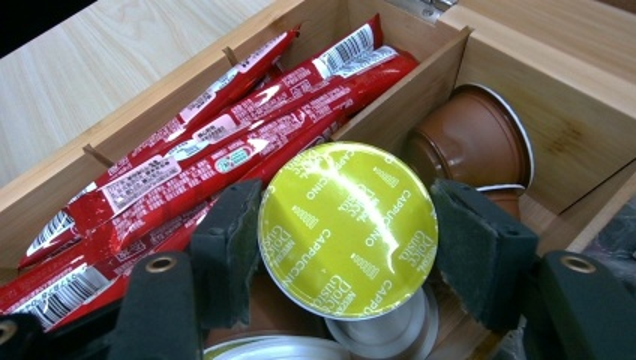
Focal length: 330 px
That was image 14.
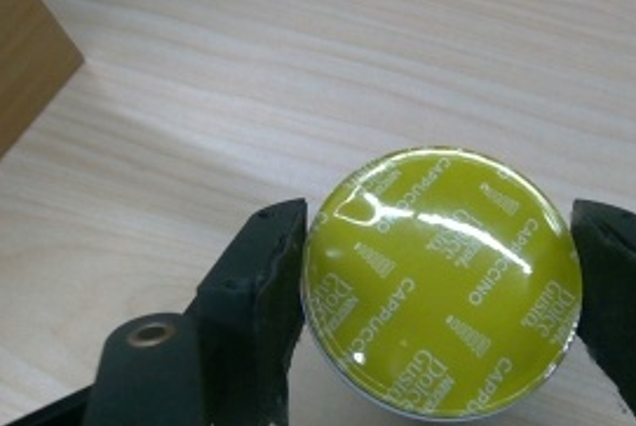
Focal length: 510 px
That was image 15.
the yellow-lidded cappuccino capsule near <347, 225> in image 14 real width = 4 centimetres.
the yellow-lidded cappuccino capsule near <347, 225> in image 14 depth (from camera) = 8 centimetres.
